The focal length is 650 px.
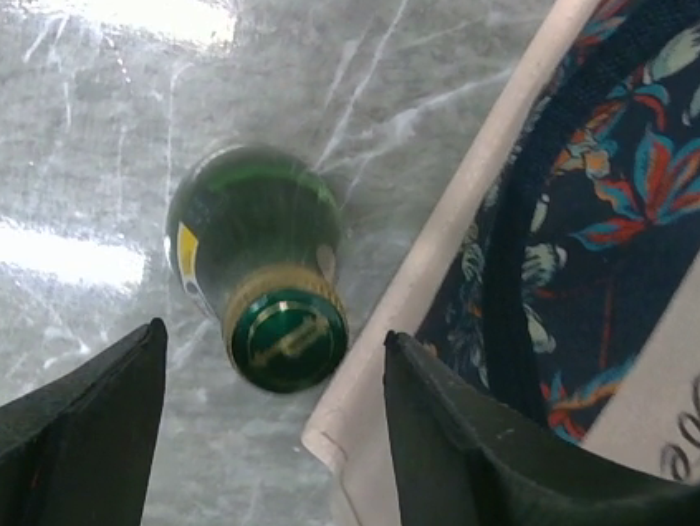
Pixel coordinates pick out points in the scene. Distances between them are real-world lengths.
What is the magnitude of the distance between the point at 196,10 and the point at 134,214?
0.099 metres

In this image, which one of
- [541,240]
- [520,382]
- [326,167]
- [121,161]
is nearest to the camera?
[520,382]

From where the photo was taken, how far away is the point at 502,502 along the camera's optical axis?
0.066 metres

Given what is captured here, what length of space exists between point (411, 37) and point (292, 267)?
0.664 feet

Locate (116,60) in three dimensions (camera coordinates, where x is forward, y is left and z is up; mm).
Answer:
(289, 107, 93)

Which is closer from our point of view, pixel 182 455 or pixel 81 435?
pixel 81 435

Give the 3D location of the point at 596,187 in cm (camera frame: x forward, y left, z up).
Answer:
(23.4, -8.6, 2.6)

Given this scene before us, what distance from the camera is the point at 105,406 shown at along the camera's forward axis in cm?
10.1

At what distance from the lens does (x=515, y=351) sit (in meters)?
0.199

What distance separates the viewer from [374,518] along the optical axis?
10.60 inches

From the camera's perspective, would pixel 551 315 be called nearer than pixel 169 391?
Yes

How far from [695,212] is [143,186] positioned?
0.751ft

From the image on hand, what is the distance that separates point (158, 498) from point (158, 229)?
15.0 cm

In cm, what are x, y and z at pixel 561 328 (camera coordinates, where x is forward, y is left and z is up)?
(22.0, -7.0, -2.2)

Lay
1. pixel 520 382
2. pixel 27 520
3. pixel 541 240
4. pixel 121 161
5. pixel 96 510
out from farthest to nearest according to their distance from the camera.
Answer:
pixel 121 161 → pixel 541 240 → pixel 520 382 → pixel 96 510 → pixel 27 520

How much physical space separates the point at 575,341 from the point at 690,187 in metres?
0.057

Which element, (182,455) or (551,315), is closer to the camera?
(551,315)

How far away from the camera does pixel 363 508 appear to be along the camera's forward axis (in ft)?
0.922

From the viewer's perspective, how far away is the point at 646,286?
19.8 centimetres

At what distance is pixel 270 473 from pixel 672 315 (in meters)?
0.237

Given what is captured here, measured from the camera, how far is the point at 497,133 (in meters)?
0.331

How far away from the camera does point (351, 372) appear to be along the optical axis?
0.347 m

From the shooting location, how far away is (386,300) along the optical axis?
34.1cm
